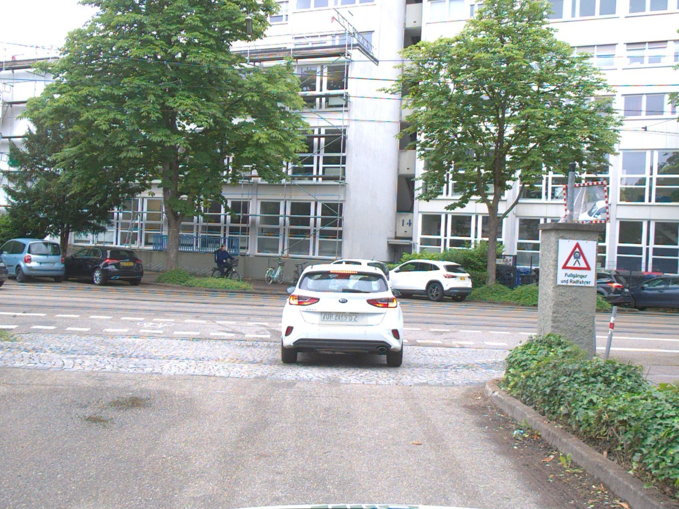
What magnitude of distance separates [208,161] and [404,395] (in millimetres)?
21208

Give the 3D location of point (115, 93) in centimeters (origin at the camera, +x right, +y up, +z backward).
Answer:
(-809, 555, -2456)

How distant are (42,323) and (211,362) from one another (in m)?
5.99

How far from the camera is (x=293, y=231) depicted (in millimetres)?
41764

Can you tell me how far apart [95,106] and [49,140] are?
7435 mm

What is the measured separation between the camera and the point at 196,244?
39017 mm

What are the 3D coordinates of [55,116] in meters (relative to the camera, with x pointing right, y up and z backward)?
(-10.68, 4.94, -25.57)

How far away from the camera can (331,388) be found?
803cm

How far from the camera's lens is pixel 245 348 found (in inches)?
473

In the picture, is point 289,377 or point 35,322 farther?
point 35,322

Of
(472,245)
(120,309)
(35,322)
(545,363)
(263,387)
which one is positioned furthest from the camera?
(472,245)

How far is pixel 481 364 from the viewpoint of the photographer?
10.8m

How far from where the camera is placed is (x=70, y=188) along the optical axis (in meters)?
30.6

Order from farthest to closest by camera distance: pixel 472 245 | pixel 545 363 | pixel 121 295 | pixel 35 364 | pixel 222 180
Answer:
pixel 472 245 > pixel 222 180 > pixel 121 295 > pixel 35 364 > pixel 545 363

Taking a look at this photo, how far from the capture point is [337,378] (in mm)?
8747

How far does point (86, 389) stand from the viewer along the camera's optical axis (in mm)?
7178

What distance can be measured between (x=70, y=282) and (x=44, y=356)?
62.2 ft

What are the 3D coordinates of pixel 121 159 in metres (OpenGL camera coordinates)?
(-9.17, 3.80, -28.59)

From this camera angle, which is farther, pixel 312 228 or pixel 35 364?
pixel 312 228

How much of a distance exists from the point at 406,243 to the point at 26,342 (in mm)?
31199

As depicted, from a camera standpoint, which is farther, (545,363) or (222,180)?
(222,180)

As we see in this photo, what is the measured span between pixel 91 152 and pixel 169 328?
51.3 feet

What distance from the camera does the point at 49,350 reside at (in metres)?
9.96
